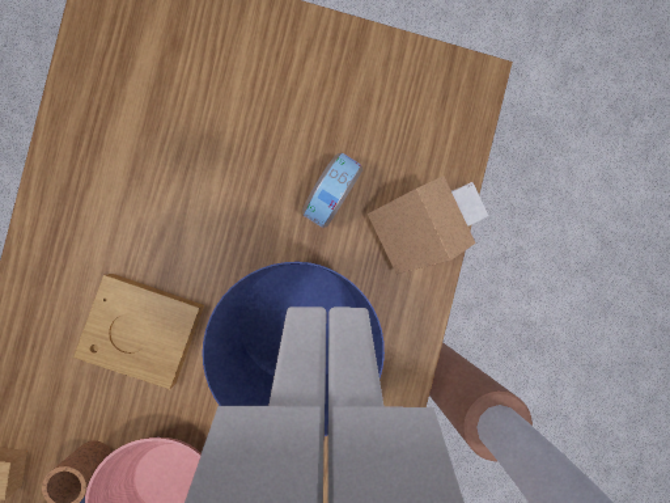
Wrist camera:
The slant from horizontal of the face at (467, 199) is 0 deg.
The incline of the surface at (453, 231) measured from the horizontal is 30 deg.
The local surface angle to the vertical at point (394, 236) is 30 deg.
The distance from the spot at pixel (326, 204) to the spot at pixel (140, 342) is 28.0 cm.
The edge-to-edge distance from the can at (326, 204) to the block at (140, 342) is 16.7 cm.
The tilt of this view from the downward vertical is 3 deg.
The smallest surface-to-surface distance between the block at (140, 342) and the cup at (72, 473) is 9.8 cm.
